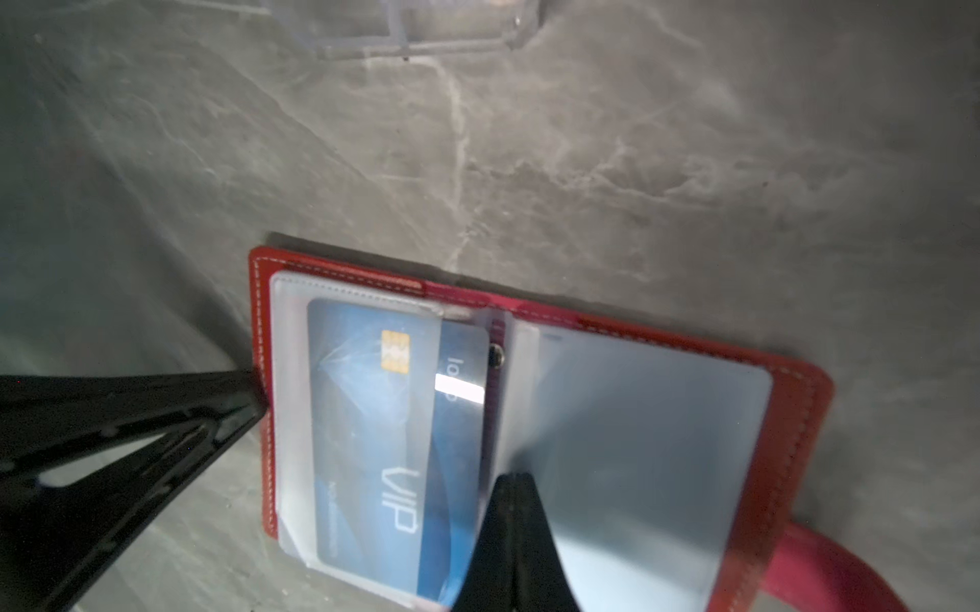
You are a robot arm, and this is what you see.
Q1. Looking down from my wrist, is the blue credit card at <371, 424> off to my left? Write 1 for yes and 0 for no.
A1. 1

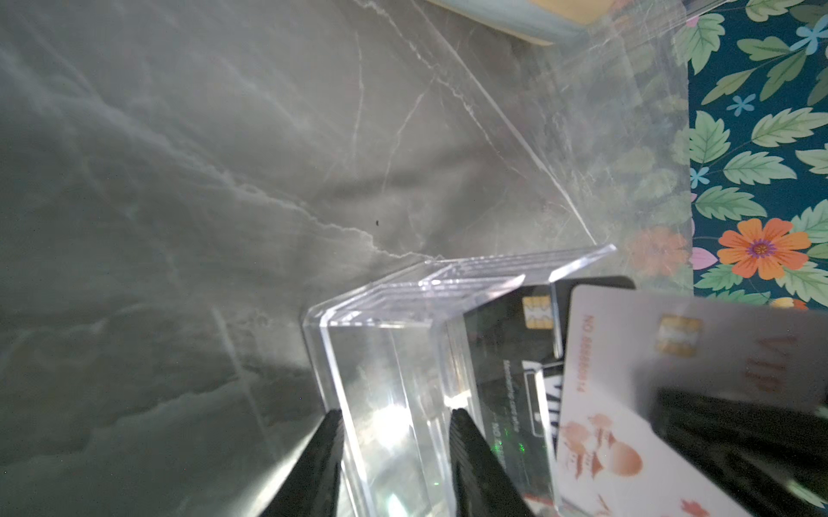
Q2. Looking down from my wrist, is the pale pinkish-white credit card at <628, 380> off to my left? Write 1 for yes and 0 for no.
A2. 0

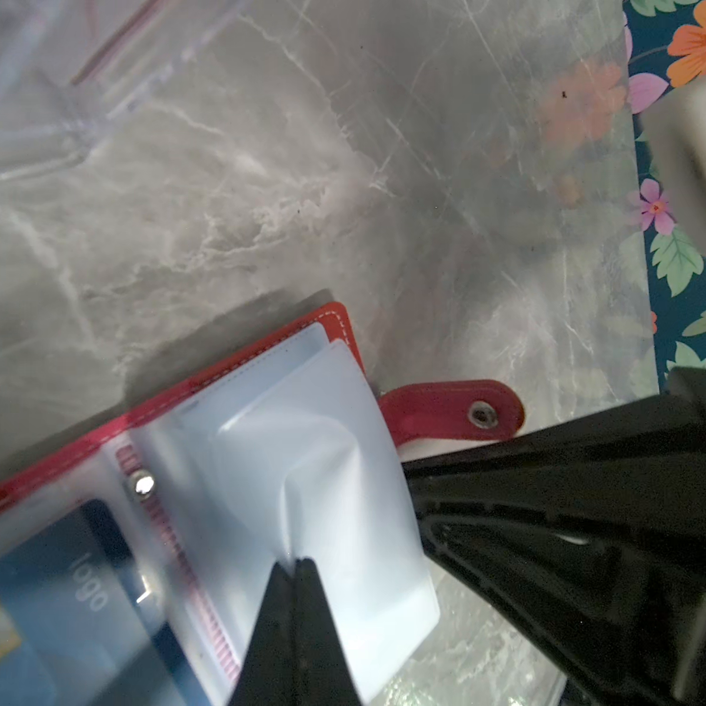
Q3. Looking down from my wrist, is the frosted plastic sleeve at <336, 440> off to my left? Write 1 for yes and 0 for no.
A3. 0

